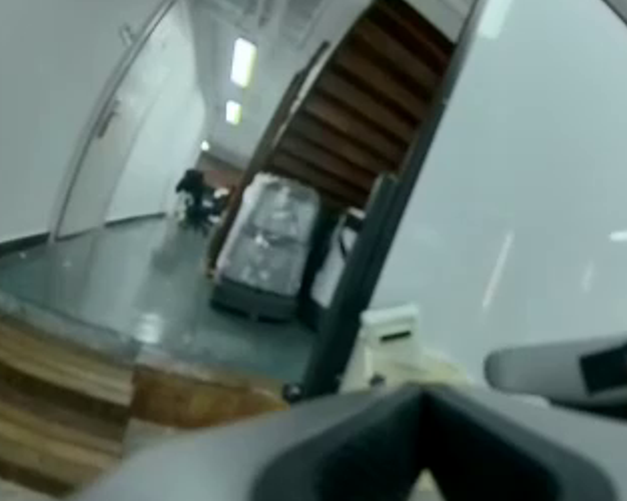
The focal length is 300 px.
Query: Depth reading at the spot at pixel (387, 5)?
Result: It's roughly 1.53 metres from the lens.
Query: Work out how far the spot at pixel (317, 273) is from the spot at pixel (599, 85).
Result: That's roughly 2.12 metres.
Query: Who's closer to the camera, the spot at pixel (429, 45) or the spot at pixel (599, 85)?
Result: The spot at pixel (599, 85) is nearer.
Query: Now determine: the spot at pixel (145, 197) or the spot at pixel (607, 69), which is farther from the camera?
Result: The spot at pixel (145, 197) sits farther back.
Query: From the camera's point of view, is the spot at pixel (317, 273) more than 6 metres away? Write 1 for yes and 0 for no.
Result: 0
Query: What distance is the spot at pixel (199, 181) from the camera at?
Result: Roughly 4.59 metres.
